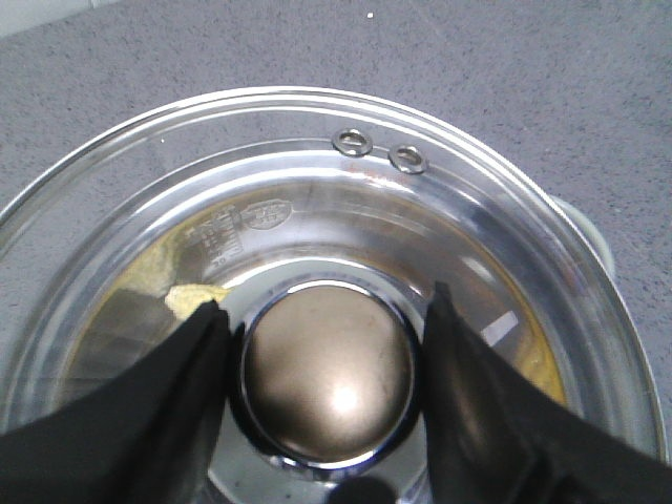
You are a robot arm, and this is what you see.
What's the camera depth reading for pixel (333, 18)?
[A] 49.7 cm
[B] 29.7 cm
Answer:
[A] 49.7 cm
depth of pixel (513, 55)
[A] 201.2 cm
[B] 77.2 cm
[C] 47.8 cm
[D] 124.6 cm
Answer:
[C] 47.8 cm
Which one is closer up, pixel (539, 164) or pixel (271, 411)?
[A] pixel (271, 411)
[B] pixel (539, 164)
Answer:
[A] pixel (271, 411)
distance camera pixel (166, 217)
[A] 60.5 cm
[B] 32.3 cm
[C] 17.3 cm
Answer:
[C] 17.3 cm
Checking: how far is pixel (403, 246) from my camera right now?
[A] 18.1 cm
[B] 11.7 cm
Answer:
[A] 18.1 cm
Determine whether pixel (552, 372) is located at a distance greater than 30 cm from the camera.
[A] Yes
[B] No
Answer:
[B] No
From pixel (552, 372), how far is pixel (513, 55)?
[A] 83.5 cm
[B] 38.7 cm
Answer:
[B] 38.7 cm
